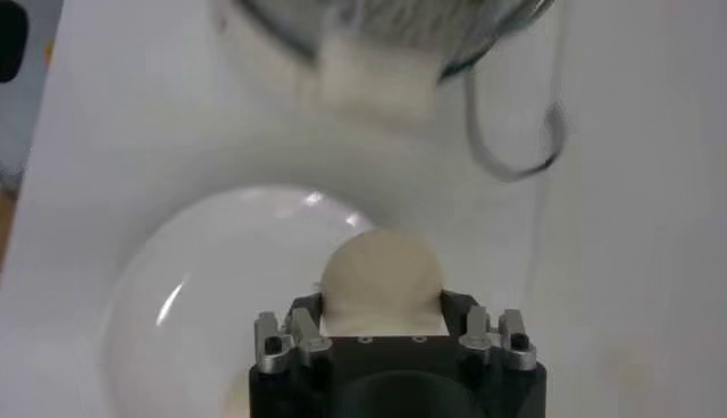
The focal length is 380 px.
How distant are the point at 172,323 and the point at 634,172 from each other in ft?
2.233

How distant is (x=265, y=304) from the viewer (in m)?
0.403

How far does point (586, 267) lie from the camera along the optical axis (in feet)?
1.818

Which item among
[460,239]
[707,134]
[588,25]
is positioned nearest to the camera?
[460,239]

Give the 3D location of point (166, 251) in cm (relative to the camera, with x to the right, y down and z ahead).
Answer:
(-19.6, 3.5, 36.5)

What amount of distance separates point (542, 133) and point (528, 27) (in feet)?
0.500

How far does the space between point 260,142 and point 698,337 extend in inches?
30.01

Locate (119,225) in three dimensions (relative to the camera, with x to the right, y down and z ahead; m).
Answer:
(-0.242, 0.009, 0.364)

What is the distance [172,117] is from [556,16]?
546mm

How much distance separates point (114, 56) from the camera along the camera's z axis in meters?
0.369

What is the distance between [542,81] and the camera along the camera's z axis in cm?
53.8

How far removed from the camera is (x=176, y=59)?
0.387 m

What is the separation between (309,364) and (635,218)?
631 millimetres

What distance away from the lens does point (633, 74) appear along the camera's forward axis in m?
0.593

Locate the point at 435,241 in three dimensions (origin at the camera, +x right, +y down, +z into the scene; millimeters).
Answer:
(88, 32, 475)

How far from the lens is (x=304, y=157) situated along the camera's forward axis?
0.425m

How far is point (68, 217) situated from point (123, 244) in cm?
5.3

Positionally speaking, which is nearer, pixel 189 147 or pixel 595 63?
pixel 189 147

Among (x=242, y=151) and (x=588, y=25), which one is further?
(x=588, y=25)

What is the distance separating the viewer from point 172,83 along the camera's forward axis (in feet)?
1.261

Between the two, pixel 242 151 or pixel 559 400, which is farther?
pixel 559 400

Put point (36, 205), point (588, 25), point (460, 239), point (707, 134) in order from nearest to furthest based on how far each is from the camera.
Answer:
point (36, 205) < point (460, 239) < point (588, 25) < point (707, 134)

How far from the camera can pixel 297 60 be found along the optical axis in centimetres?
28.4
